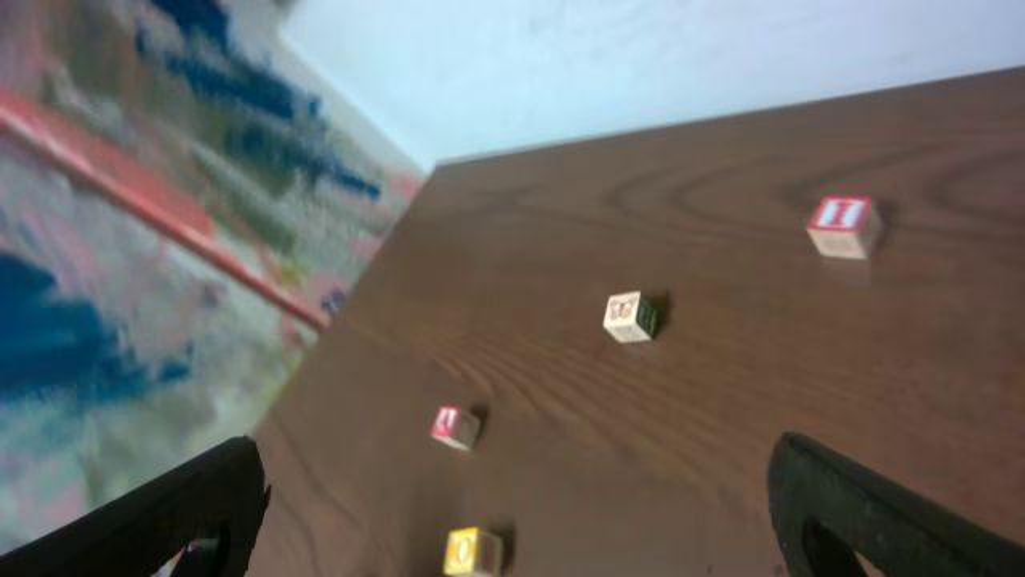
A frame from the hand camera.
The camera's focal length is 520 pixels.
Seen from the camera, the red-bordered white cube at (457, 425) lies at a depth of 19 inches.
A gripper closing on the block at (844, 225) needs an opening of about 2 inches.
